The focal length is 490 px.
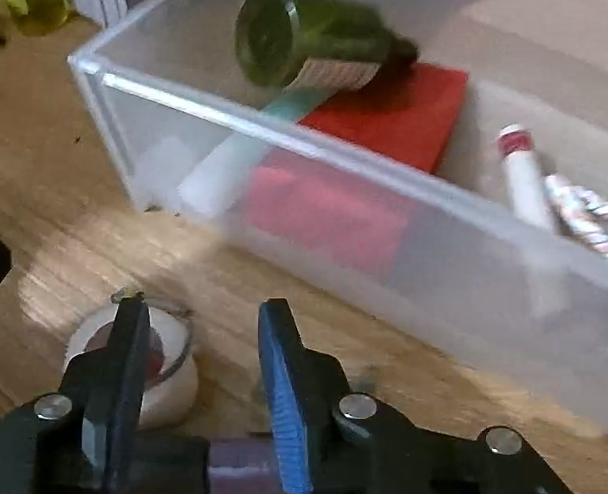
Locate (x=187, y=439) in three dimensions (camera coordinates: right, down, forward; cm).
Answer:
(-3.0, 5.4, 12.4)

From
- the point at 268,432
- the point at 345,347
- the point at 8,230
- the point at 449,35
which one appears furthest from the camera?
the point at 449,35

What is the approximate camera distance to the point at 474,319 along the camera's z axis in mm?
132

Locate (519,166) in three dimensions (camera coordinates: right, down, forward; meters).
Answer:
(0.088, -0.029, 0.180)

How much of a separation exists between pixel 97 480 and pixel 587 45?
9.63 inches

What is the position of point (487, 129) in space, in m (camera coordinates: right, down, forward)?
(0.089, -0.052, 0.215)

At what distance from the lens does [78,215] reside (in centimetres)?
19.4

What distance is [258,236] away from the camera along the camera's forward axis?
168 millimetres

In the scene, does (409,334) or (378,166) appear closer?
(378,166)

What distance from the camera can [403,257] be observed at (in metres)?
0.128

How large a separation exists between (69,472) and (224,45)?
0.169m

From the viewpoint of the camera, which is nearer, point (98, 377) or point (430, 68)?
point (98, 377)

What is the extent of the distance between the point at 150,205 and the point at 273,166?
0.294 ft

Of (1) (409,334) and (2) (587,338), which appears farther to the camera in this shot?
(1) (409,334)

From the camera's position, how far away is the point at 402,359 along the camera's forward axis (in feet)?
0.524

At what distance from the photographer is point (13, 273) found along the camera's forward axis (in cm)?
17.7

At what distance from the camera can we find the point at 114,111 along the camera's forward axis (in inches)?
5.67

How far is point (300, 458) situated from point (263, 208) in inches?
3.40

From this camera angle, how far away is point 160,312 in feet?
0.462

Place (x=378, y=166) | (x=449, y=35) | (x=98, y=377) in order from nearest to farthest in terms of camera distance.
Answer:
(x=98, y=377)
(x=378, y=166)
(x=449, y=35)

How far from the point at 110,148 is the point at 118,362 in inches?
3.98

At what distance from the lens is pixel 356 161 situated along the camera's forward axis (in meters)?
0.107

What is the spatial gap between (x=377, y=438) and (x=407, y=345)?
0.089 meters
